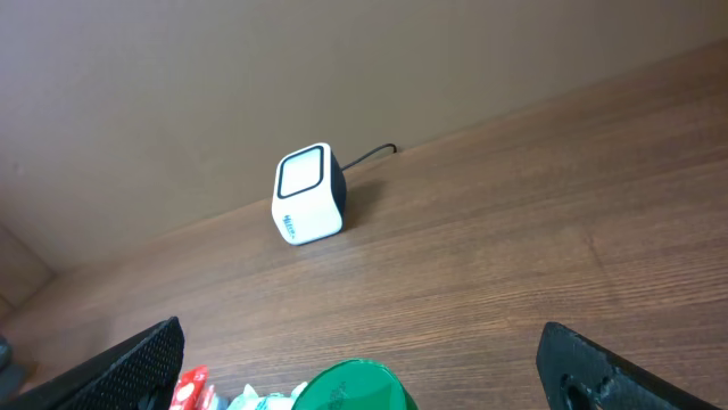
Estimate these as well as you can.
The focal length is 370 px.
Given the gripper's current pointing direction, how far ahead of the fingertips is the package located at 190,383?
Roughly 14.2 centimeters.
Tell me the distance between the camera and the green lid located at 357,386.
Roughly 18.7 centimeters.
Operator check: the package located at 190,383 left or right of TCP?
Left.
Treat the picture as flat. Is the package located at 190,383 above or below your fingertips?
Below.
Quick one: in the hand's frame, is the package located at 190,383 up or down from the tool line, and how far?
Down: 19.0 centimeters.
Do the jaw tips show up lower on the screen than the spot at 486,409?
No.
